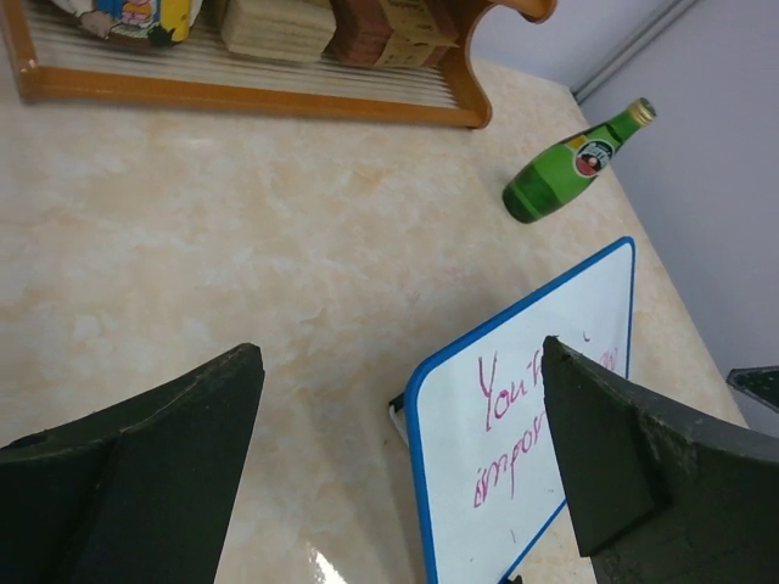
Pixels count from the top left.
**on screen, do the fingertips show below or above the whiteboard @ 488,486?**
above

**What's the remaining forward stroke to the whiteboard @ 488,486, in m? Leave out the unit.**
0.022

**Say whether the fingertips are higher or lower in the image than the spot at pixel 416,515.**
higher

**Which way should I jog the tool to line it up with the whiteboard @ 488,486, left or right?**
right

